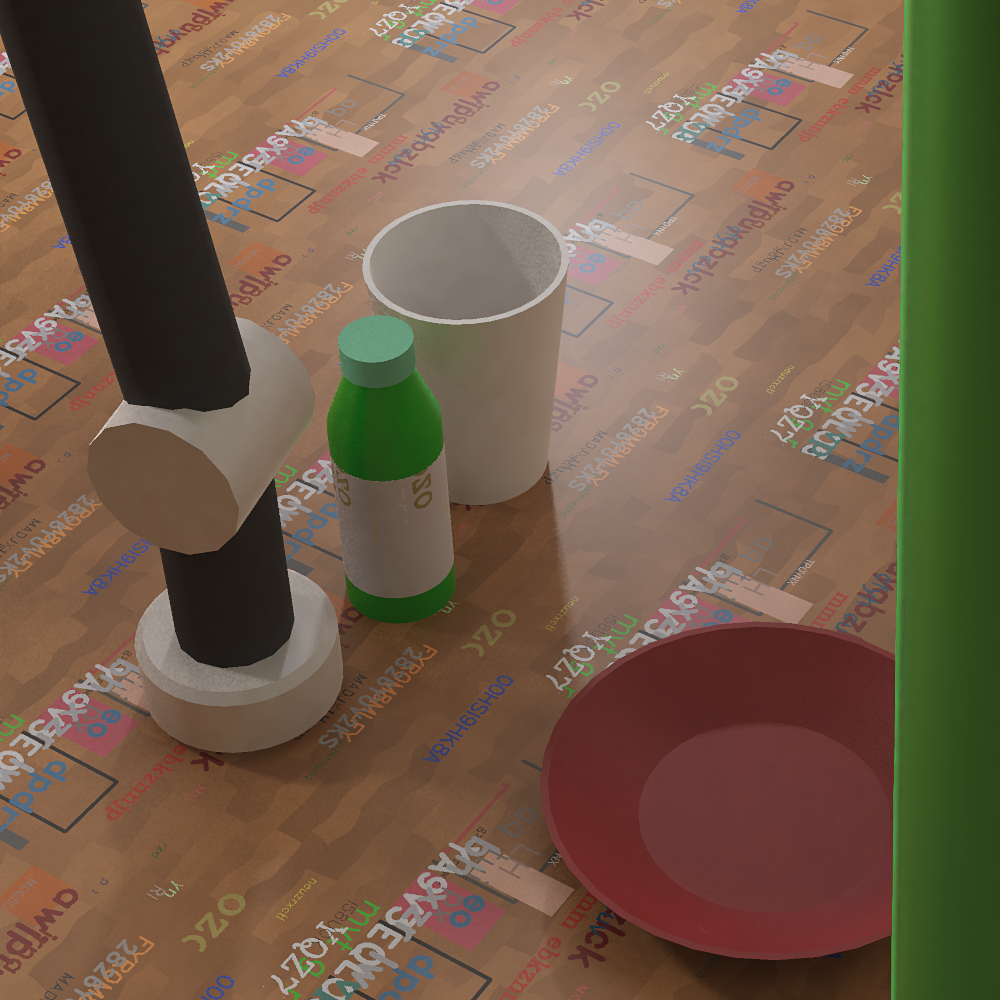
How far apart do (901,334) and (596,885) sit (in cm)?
47.2

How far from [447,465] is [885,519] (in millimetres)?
193

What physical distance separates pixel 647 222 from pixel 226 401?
1.326 feet

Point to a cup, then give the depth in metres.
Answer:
[481,356], 1.081 metres

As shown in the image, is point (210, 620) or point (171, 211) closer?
point (171, 211)

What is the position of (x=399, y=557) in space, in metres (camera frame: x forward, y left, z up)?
(1.072, 0.042, -0.024)

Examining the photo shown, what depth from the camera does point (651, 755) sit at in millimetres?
1027

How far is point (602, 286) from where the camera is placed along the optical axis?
1.265 m

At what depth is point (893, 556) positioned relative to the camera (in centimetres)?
111.3

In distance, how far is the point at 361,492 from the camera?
105.1cm

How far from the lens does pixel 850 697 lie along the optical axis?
103.6 cm

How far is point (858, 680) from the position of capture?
103.7cm

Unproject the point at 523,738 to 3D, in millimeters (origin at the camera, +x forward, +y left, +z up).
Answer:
(1045, -9, -96)

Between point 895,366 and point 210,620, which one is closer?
point 210,620

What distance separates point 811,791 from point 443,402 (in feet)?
0.761

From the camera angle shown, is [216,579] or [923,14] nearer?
[923,14]

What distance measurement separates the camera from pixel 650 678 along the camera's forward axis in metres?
1.042

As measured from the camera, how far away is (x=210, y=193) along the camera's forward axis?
52.76 inches
